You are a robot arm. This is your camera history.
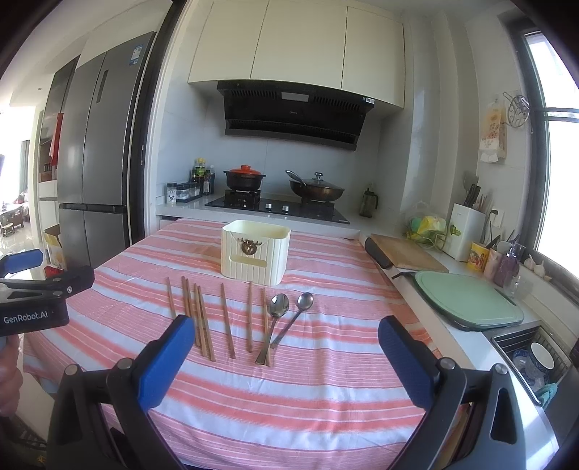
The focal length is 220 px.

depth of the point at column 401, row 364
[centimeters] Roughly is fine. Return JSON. {"value_cm": 8}
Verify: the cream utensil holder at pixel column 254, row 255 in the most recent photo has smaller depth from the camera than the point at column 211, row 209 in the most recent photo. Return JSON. {"value": true}
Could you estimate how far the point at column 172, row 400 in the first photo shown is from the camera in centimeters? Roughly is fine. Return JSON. {"value_cm": 21}
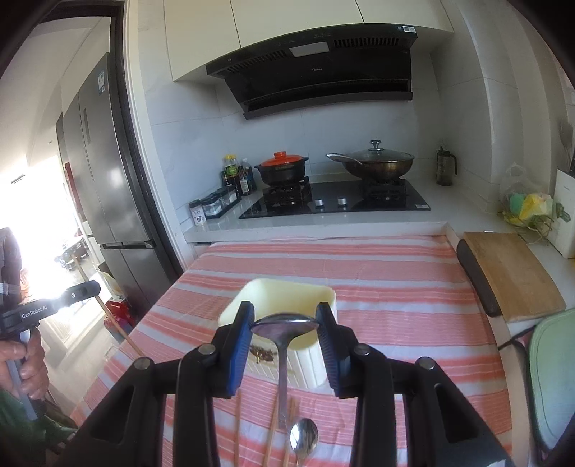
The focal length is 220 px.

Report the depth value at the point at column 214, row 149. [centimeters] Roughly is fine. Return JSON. {"value_cm": 110}
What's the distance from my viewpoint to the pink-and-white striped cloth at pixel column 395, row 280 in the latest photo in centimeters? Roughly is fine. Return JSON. {"value_cm": 48}
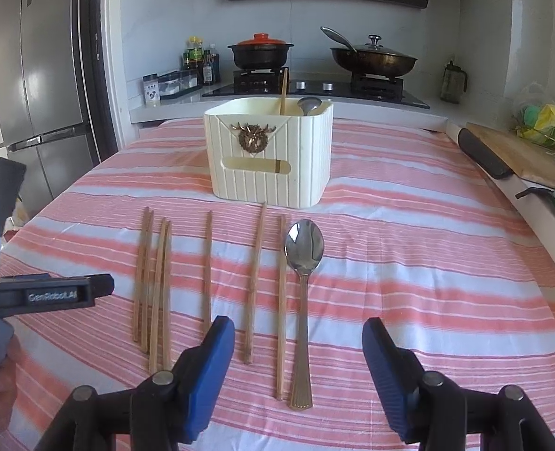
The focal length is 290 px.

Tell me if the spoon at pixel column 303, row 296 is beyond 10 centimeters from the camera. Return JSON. {"value": true}
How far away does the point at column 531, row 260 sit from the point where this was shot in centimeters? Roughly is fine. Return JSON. {"value_cm": 27}
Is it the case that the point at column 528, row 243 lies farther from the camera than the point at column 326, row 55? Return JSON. {"value": false}
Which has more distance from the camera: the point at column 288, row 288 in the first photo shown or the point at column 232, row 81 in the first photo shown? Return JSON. {"value": "point at column 232, row 81 in the first photo shown"}
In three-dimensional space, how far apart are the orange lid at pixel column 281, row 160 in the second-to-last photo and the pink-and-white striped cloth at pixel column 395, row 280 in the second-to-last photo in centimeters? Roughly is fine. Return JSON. {"value_cm": 68}
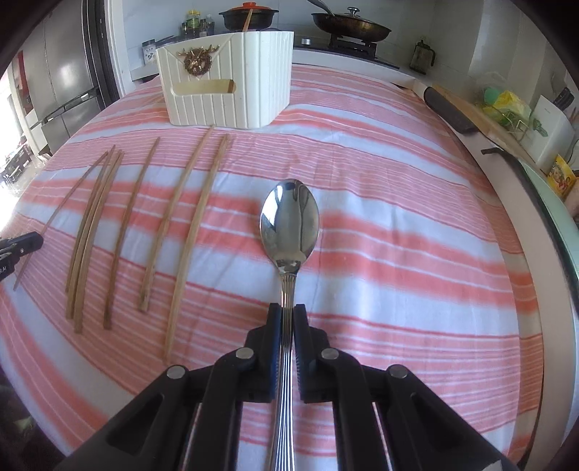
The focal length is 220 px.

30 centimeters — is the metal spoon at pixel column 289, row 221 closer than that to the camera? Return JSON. {"value": true}
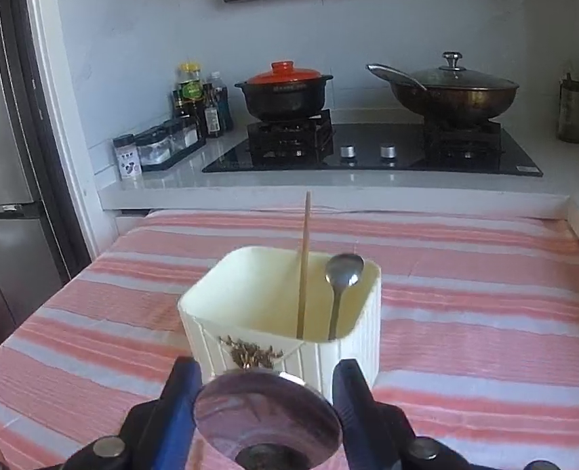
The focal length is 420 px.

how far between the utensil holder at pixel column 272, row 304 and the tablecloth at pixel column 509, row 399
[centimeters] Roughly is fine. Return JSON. {"value_cm": 27}
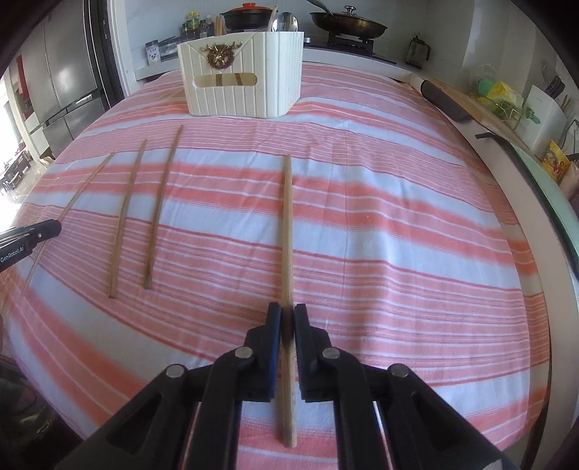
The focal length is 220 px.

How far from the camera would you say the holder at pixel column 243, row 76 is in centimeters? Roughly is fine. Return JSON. {"value_cm": 21}
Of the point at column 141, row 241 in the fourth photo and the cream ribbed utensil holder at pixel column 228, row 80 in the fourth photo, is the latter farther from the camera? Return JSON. {"value": true}
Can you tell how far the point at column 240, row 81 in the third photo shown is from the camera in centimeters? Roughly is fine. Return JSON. {"value_cm": 98}
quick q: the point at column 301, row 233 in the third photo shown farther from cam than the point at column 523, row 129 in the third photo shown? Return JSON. {"value": false}
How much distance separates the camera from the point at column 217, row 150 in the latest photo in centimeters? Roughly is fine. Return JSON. {"value_cm": 22}
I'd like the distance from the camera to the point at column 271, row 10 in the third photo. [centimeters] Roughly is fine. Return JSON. {"value_cm": 107}
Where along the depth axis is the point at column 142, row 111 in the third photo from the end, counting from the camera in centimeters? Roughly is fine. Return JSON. {"value_cm": 29}
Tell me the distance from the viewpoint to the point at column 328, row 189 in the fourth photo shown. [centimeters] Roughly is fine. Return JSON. {"value_cm": 18}
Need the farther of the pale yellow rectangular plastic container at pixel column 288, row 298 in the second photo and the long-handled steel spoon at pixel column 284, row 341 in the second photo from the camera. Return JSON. {"value": "pale yellow rectangular plastic container"}
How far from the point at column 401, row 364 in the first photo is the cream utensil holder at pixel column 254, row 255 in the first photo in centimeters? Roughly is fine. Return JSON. {"value_cm": 46}
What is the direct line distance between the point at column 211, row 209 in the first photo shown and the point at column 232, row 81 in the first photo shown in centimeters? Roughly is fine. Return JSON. {"value_cm": 74}
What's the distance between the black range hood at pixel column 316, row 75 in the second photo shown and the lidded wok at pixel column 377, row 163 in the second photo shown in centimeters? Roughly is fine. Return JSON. {"value_cm": 52}
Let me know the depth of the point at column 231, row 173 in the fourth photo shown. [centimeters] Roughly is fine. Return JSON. {"value_cm": 19}
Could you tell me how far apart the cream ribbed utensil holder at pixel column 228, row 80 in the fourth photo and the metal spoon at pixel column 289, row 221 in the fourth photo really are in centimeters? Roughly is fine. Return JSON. {"value_cm": 18}
